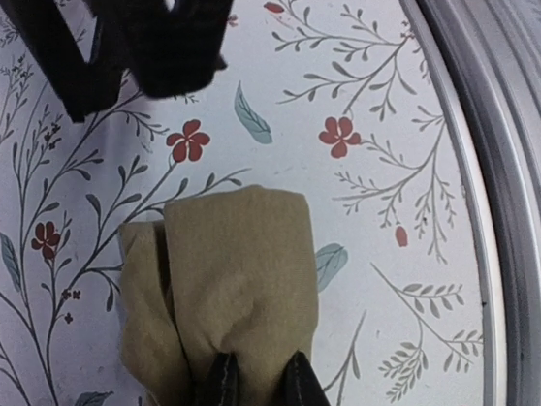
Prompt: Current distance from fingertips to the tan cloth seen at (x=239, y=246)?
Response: The Euclidean distance from the gripper fingertips to the tan cloth seen at (x=239, y=246) is 40mm.

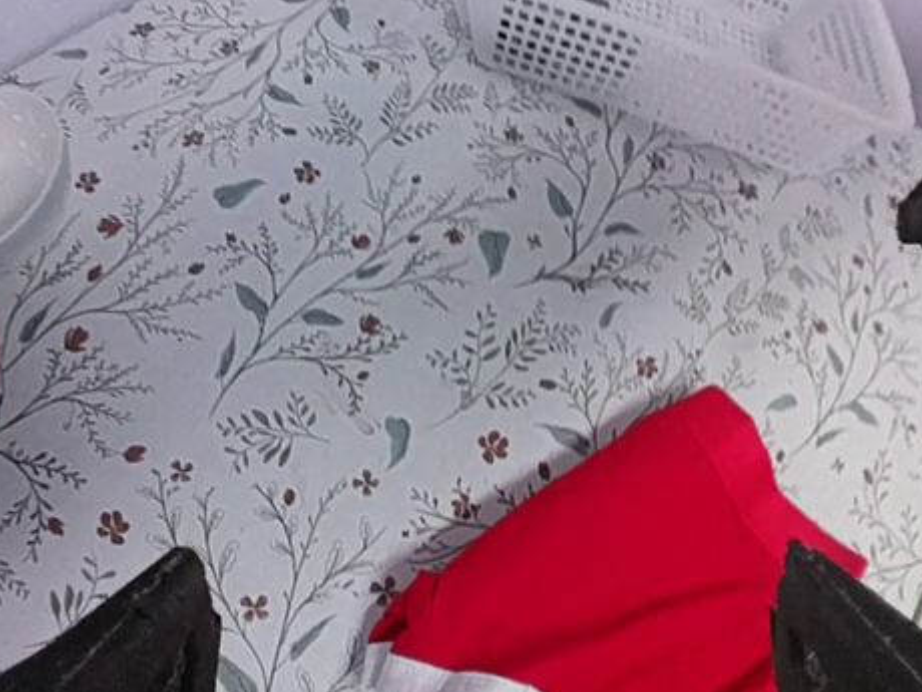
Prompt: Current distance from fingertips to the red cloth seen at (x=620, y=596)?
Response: The Euclidean distance from the gripper fingertips to the red cloth seen at (x=620, y=596) is 250mm.

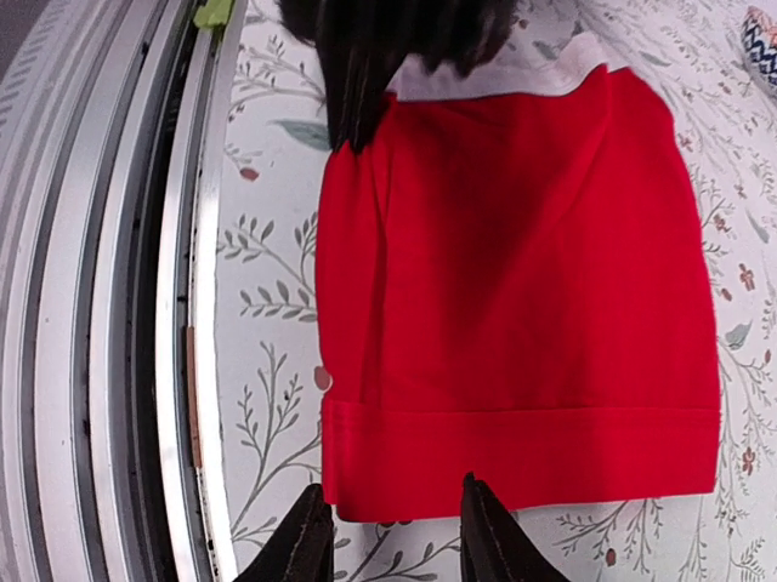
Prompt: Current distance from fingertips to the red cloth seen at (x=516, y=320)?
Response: The Euclidean distance from the gripper fingertips to the red cloth seen at (x=516, y=320) is 78mm.

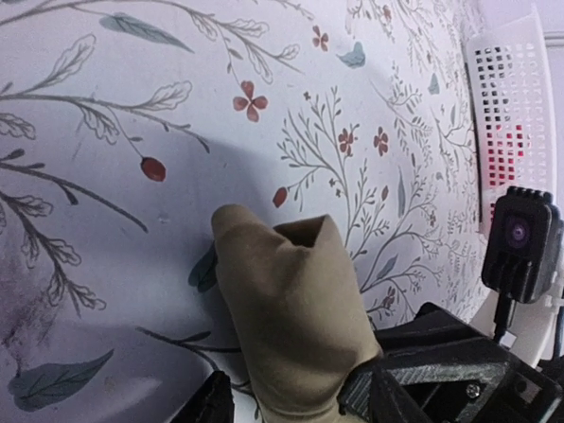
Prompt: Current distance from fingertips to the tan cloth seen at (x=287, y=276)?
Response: The Euclidean distance from the gripper fingertips to the tan cloth seen at (x=287, y=276) is 44mm.

